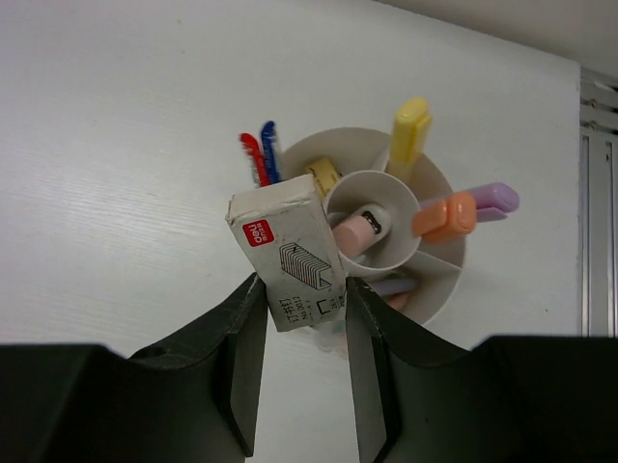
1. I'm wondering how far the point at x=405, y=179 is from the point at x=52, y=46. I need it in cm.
About 34.0 centimeters, straight-line.
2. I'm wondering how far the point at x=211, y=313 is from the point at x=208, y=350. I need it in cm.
About 2.8 centimeters, straight-line.
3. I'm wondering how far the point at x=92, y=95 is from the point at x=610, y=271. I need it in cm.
About 54.3 centimeters, straight-line.
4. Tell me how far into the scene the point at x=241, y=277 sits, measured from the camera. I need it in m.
I'd say 0.324 meters.
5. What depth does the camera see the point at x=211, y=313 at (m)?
0.103 meters or so.
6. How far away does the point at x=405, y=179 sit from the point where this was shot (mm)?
Depth: 260 millimeters.
